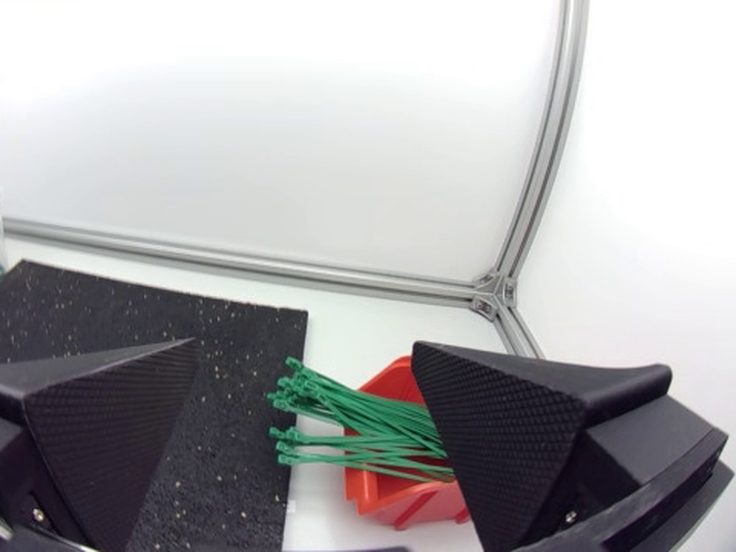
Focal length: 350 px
How far is it from the point at (x=515, y=86) over to the point at (x=437, y=80)? I need it in cm.
=> 14.5
I'd like the distance from the camera to the point at (x=515, y=86). I need it in cm.
=> 50.0
Estimate the distance that separates the point at (x=186, y=166) and the point at (x=295, y=301). I need it in cm.
=> 30.7
what is distance of the point at (x=589, y=287) to the camera
I need it in cm.
=> 44.6
Can you tell how far the point at (x=243, y=147) is from the camera? I need it in cm.
=> 52.3
Need depth of the point at (x=200, y=221) from the camera. I need it in cm.
=> 58.4
How far does the point at (x=437, y=80) lie from the point of view of this shot? I need it in cm.
=> 49.4
